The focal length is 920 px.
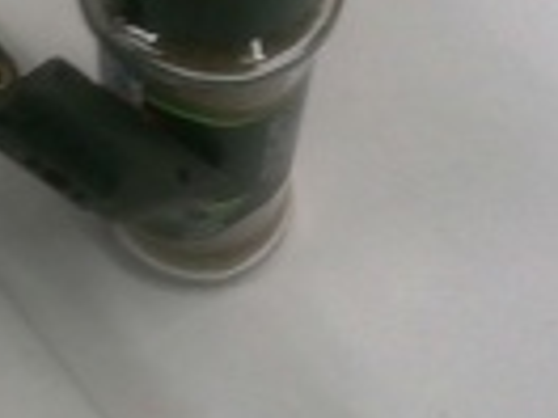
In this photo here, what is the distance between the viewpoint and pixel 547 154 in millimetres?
228

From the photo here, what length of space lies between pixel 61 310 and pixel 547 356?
101mm

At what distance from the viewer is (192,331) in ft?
0.642

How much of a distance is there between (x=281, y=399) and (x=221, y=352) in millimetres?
15

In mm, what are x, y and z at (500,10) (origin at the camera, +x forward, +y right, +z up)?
(248, 56, 51)

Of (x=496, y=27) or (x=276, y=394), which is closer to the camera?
(x=276, y=394)

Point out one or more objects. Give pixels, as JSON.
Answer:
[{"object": "small glass jar", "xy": [209, 61]}]

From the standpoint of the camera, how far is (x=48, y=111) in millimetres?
138

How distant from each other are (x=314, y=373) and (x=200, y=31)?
0.089 meters

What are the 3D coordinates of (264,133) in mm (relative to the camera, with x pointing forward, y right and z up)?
(155, -3, 13)

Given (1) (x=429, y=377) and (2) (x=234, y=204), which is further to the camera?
(1) (x=429, y=377)

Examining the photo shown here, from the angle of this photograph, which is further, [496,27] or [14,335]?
[496,27]

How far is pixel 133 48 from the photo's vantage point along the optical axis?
13.4cm

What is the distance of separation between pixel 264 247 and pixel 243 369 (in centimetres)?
2.6

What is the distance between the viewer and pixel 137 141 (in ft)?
0.478

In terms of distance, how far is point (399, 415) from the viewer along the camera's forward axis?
19.3 cm

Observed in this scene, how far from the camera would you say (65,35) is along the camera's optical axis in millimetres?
231

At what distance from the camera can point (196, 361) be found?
193 millimetres
